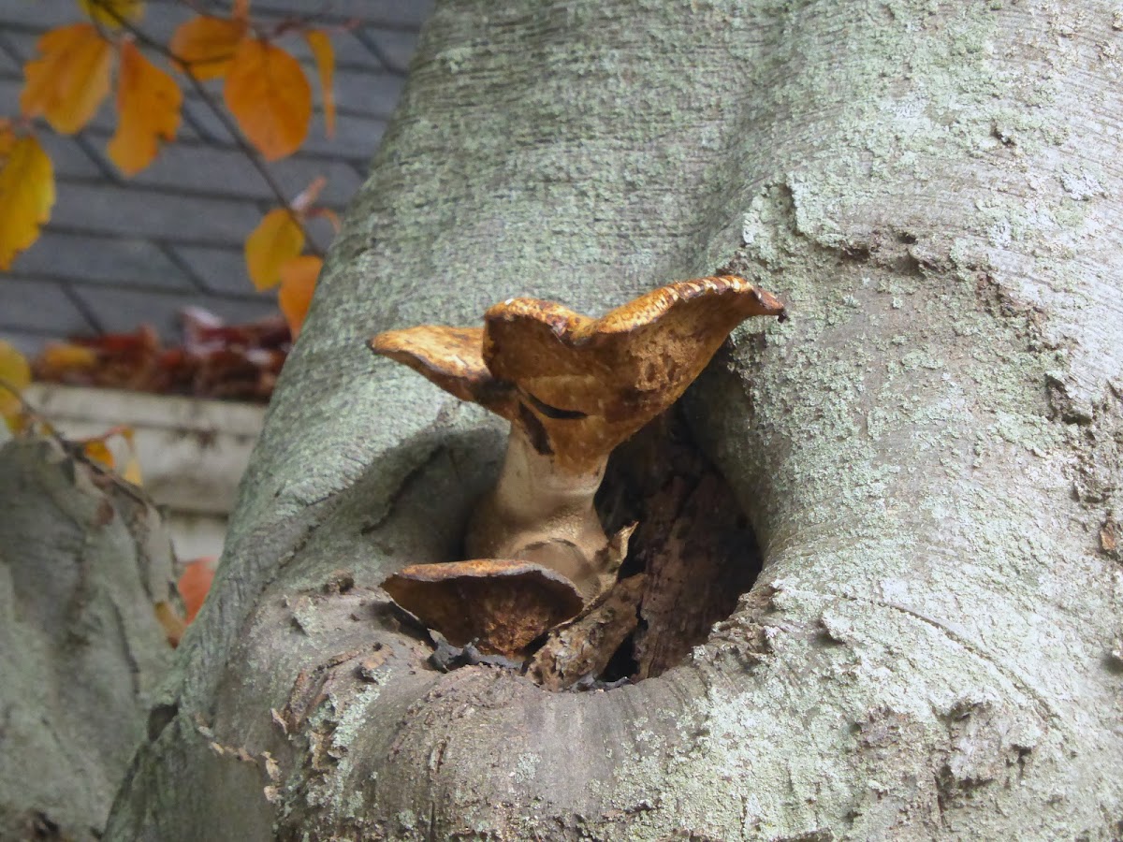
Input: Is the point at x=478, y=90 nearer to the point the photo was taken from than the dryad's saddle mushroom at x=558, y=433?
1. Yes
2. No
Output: 2. No
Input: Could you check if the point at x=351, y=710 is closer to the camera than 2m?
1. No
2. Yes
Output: 2. Yes
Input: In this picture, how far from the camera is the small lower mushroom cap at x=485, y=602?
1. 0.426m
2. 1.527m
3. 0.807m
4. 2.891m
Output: 3. 0.807m
